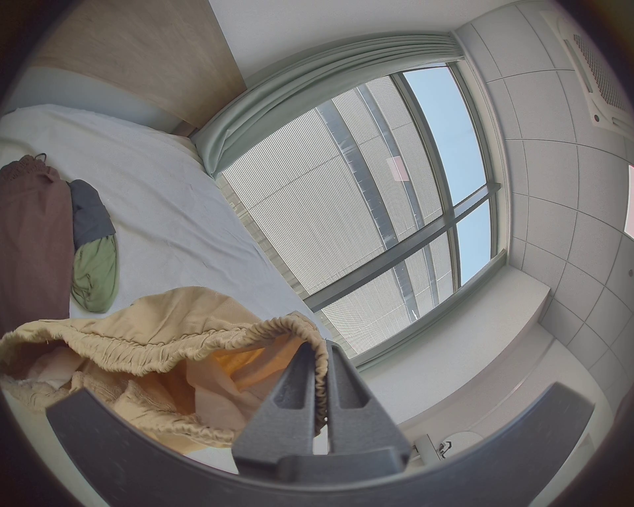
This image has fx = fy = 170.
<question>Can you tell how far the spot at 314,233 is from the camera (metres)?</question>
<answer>1.313</answer>
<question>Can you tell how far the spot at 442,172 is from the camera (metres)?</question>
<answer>1.252</answer>
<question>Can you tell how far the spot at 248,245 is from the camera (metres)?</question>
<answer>0.970</answer>
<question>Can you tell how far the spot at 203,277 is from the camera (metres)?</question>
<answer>0.491</answer>
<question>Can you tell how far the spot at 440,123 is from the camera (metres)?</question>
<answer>1.107</answer>
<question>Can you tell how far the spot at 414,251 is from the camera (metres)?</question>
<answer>1.415</answer>
